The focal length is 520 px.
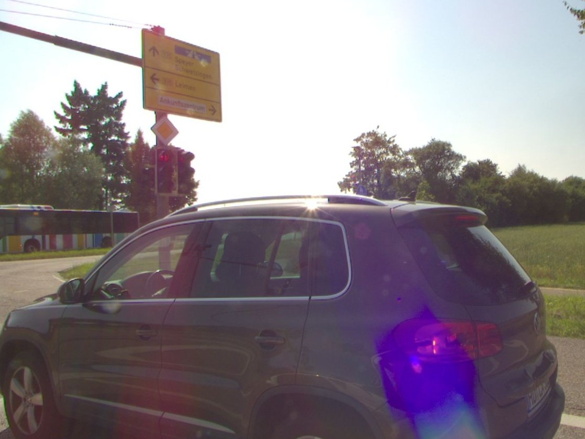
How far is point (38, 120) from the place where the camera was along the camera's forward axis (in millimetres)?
48136

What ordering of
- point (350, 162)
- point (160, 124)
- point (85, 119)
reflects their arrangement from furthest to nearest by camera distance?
point (350, 162)
point (85, 119)
point (160, 124)

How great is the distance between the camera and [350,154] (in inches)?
2881

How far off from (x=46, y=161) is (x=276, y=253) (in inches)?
2073

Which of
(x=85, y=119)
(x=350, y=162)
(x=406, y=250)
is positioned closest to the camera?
(x=406, y=250)

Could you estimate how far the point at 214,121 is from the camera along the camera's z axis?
15832 millimetres

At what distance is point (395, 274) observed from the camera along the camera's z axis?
227 cm

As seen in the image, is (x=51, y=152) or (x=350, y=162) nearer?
(x=51, y=152)

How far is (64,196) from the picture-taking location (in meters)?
51.2

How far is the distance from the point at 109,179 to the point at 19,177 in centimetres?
1384

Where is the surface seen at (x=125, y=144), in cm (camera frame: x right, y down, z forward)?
(-1945, -853, 6518)

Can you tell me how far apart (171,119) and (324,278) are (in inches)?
516

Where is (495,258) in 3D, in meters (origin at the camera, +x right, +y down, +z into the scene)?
(1.00, 0.18, 2.43)

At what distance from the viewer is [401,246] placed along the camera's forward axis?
235 centimetres

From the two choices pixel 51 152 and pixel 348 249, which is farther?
pixel 51 152

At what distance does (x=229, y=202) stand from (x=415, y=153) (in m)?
46.6

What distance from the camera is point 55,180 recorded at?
48660 millimetres

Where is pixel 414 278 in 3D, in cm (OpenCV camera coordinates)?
(55, 25, 223)

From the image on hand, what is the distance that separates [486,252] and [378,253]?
2.23ft

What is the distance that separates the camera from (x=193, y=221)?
10.4ft

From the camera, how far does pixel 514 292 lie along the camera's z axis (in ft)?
7.95

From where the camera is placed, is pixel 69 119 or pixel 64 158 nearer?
pixel 64 158

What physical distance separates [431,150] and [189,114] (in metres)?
35.1
